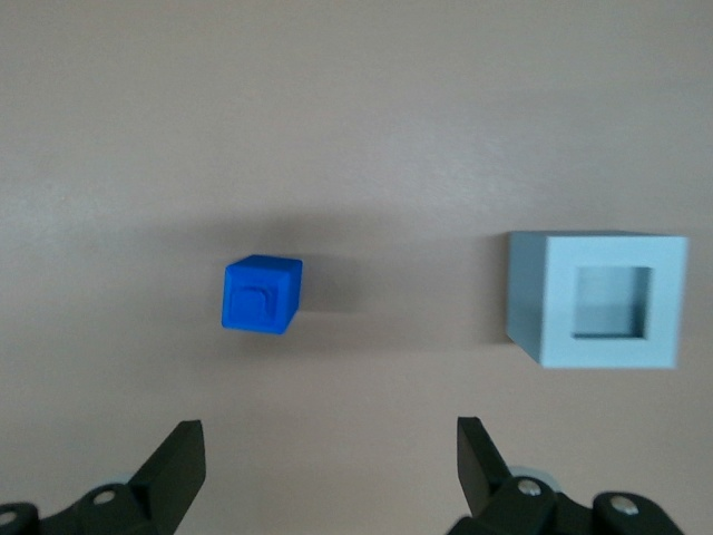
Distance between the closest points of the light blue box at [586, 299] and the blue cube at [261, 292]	170 mm
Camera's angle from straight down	7°
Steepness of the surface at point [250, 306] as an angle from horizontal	2°
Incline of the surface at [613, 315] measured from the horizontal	2°
